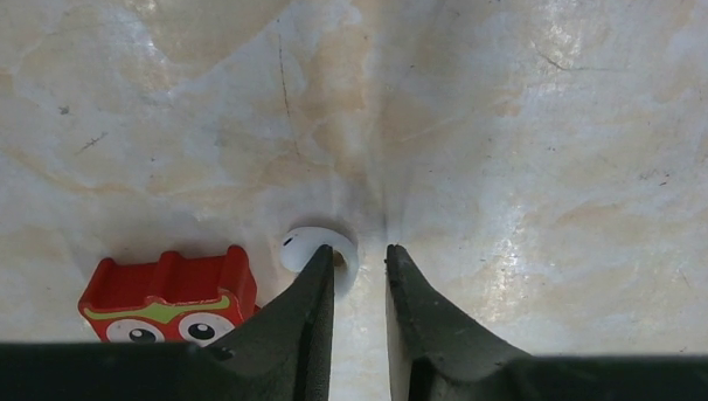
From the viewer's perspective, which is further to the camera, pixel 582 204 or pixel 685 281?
pixel 685 281

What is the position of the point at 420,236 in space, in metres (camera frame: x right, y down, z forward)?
(0.020, 0.011, 0.157)

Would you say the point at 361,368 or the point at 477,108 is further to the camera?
the point at 361,368

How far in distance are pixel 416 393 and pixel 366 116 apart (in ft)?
0.229

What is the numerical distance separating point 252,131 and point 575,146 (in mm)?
87

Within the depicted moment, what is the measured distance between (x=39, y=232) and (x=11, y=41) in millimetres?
62

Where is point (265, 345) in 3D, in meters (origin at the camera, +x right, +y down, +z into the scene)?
(-0.014, 0.023, 0.080)

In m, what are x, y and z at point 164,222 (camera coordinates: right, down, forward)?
(-0.057, 0.007, 0.153)

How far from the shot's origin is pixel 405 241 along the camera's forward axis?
6.21 inches

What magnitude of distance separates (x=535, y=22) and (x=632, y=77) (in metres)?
0.031

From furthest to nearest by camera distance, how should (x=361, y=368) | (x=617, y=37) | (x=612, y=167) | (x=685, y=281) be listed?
(x=361, y=368), (x=685, y=281), (x=612, y=167), (x=617, y=37)

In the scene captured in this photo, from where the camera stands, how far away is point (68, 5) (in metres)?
0.112

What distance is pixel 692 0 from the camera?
4.42 inches

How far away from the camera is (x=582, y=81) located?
0.124 m

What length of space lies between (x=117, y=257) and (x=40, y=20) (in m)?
0.076

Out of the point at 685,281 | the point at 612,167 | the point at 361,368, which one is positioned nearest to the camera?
the point at 612,167

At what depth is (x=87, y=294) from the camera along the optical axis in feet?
0.497

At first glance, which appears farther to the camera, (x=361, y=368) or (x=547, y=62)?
(x=361, y=368)

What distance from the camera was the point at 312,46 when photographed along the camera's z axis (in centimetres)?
11.9

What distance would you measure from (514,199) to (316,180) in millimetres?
58

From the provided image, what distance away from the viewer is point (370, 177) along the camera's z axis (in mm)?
143

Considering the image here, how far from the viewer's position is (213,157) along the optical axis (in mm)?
138

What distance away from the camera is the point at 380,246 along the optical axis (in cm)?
15.9
